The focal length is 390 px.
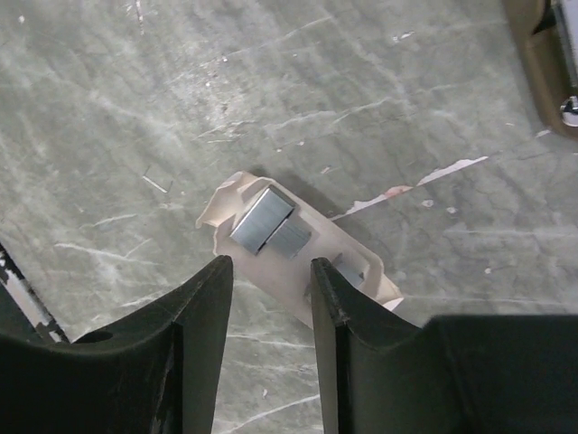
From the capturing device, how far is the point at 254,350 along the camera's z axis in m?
0.186

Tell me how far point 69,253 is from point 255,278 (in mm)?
97

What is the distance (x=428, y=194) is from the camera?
14.6 centimetres

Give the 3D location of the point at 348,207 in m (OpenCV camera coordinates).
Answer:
(0.023, -0.004, 0.153)

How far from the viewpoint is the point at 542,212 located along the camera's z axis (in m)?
0.140

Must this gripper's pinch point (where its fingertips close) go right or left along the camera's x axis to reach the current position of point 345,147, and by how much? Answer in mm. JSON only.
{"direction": "right", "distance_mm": 28}

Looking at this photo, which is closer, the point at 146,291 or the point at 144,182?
the point at 144,182

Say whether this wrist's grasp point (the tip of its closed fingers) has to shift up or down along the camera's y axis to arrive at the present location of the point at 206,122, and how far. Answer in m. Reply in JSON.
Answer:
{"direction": "up", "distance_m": 0.055}

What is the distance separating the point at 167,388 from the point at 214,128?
10.6 centimetres

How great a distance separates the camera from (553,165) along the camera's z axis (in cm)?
13.4

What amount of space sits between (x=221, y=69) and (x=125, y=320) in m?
0.098

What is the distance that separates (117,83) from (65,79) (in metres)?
0.024

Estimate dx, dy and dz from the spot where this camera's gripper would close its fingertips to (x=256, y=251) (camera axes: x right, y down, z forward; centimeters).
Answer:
(-0.7, -0.4, 1.0)

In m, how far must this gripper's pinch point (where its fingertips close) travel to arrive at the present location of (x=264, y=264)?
0.012

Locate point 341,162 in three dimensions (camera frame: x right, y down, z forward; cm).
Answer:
(2.0, -2.1, 14.8)

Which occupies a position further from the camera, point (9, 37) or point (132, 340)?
point (9, 37)

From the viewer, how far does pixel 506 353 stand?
0.032 m

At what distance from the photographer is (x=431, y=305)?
0.161 metres

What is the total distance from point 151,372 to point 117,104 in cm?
12.8

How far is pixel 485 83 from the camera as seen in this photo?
0.130 metres

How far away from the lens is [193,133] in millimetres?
155

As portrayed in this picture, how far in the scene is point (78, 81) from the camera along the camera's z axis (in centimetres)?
15.7

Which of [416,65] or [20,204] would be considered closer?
[416,65]

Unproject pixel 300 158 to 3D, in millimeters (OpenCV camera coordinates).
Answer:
(4, -22, 150)

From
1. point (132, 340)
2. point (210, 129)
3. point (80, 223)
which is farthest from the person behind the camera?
point (80, 223)

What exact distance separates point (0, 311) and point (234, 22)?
0.196m

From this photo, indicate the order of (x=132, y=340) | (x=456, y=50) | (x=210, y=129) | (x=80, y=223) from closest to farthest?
(x=132, y=340) → (x=456, y=50) → (x=210, y=129) → (x=80, y=223)
